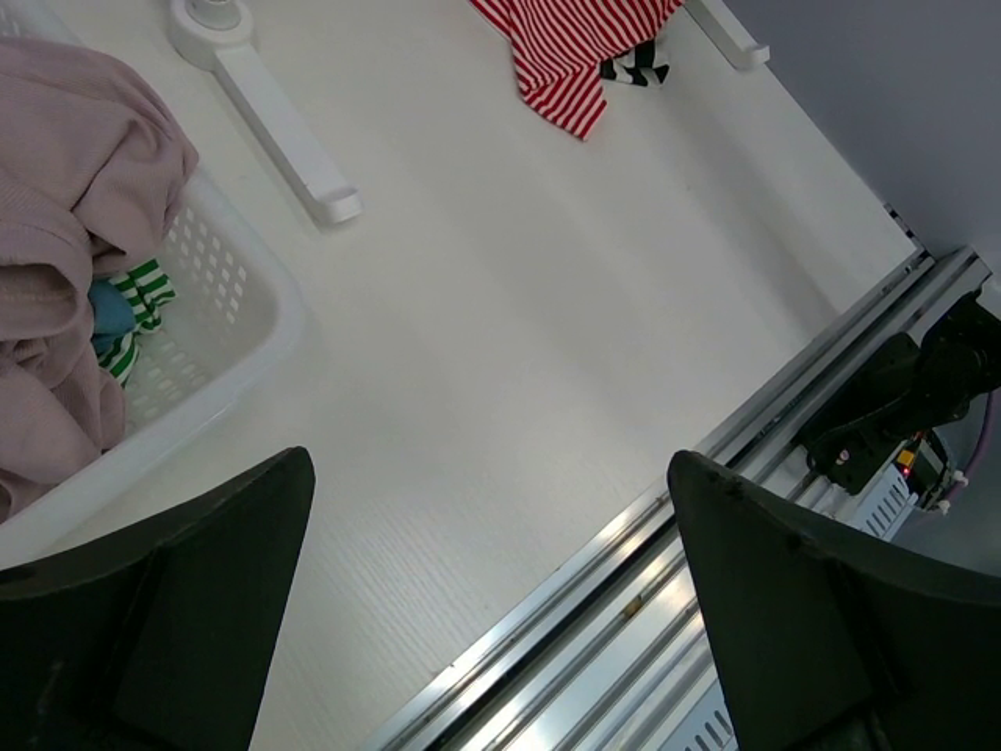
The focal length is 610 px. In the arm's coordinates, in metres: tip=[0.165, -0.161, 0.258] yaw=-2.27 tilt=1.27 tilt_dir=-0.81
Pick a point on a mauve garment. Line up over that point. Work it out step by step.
Mauve garment: at (99, 160)
Going straight down, the gripper lands at: (359, 560)
Offset right in the image ~ -0.148 m
Offset up in the image ~ 0.156 m
Image right, in the arm's axes = (cos(yaw), sin(yaw)) = (cos(-2.27), sin(-2.27)) = (-0.644, -0.765)
Image up, in the arm's axes = (-sin(yaw), cos(yaw)) = (0.765, -0.644)
Move = offset right * image right + offset up * image up = -0.148 * (-0.644, -0.765) + 0.156 * (0.765, -0.644) = (0.215, 0.013) m
Goal = tip + move = (0.165, -0.161) + (0.215, 0.013) = (0.380, -0.148) m
Length of the move = sqrt(0.215**2 + 0.013**2) = 0.215 m
Lined up before moving (within 0.02 m)? 0.215 >= 0.02, so no
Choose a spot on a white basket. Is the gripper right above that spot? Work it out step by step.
White basket: at (235, 319)
Going straight down, the gripper lands at: (359, 560)
Offset right in the image ~ -0.086 m
Offset up in the image ~ 0.120 m
Image right, in the arm's axes = (cos(yaw), sin(yaw)) = (cos(-2.27), sin(-2.27)) = (-0.644, -0.765)
Image up, in the arm's axes = (-sin(yaw), cos(yaw)) = (0.765, -0.644)
Move = offset right * image right + offset up * image up = -0.086 * (-0.644, -0.765) + 0.120 * (0.765, -0.644) = (0.147, -0.011) m
Goal = tip + move = (0.165, -0.161) + (0.147, -0.011) = (0.312, -0.172) m
Length of the move = sqrt(0.147**2 + (-0.011)**2) = 0.147 m
Lined up (within 0.02 m)? 0.147 >= 0.02, so no
